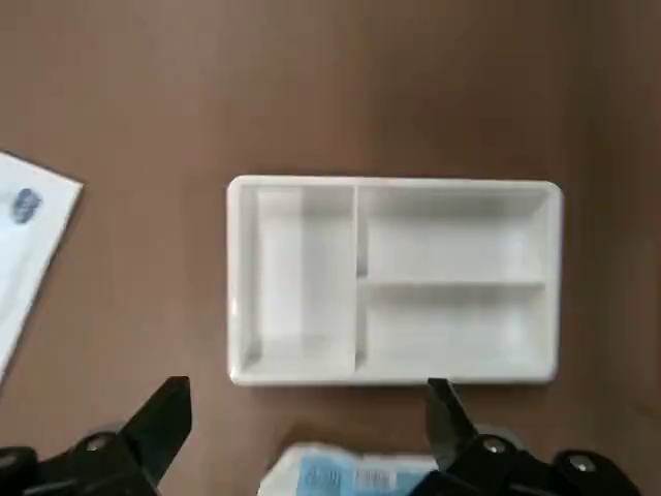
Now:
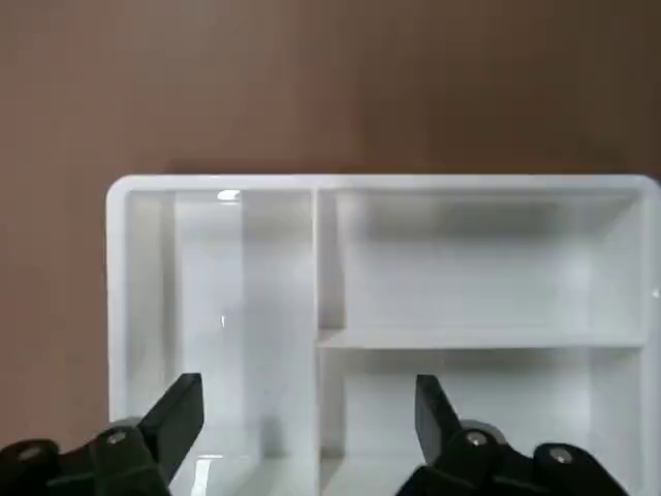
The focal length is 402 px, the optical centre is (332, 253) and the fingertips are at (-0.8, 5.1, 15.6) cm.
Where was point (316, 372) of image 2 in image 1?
[356, 300]
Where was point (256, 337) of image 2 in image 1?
[313, 279]
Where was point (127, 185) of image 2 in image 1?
[239, 181]
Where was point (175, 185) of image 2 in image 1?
[269, 182]
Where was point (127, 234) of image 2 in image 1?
[239, 212]
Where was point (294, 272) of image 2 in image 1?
[338, 238]
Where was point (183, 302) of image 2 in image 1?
[264, 257]
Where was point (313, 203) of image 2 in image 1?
[355, 194]
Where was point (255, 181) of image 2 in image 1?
[320, 180]
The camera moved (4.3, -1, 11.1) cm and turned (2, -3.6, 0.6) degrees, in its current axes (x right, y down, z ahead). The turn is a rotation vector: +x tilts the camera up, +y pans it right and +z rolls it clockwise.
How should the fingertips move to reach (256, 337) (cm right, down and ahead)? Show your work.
In image 1: (313, 279)
Lens distortion: small
With the camera's turn undone = (313, 279) rotated by (-2, 3.6, -0.6) degrees = (339, 293)
Shift in x = 339 - 256 = 83 px
Pixels from centre = 339 - 332 = 7 px
Depth = (focal length * move right - pixels from centre * move ahead) / shift = (402 * 4.3 - 7 * 11.1) / 83 = (1728.6 - 77.7) / 83 = 1650.9 / 83 = 19.9 cm
Right of the camera = (x - centre x) * depth / focal length = (256 - 332) * 19.9 / 402 = -3.8 cm
Down from the camera = (y - centre y) * depth / focal length = (337 - 253) * 19.9 / 402 = 4.2 cm
From the fingertips = (right, down, depth) - fingertips = (-3.8, 4.2, 19.9) - (-0.8, 5.1, 15.6) = (-3.0, -0.9, 4.3) cm
If I closed now, would that point be between the fingertips? no
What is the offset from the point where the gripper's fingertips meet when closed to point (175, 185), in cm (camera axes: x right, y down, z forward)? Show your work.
In image 1: (269, 182)
Lens distortion: small
With the camera's turn undone = (269, 182) rotated by (-2, 3.6, -0.6) degrees = (294, 197)
Shift in x = 294 - 175 = 119 px
Pixels from centre = 294 - 332 = -38 px
Depth = (focal length * move right - pixels from centre * move ahead) / shift = (402 * 4.3 - (-38) * 11.1) / 119 = (1728.6 - (-421.8)) / 119 = 2150.4 / 119 = 18.1 cm
Right of the camera = (x - centre x) * depth / focal length = (175 - 332) * 18.1 / 402 = -7.1 cm
Down from the camera = (y - centre y) * depth / focal length = (185 - 253) * 18.1 / 402 = -3.1 cm
From the fingertips = (right, down, depth) - fingertips = (-7.1, -3.1, 18.1) - (-0.8, 5.1, 15.6) = (-6.3, -8.2, 2.5) cm
If I closed now, would that point be between the fingertips? no
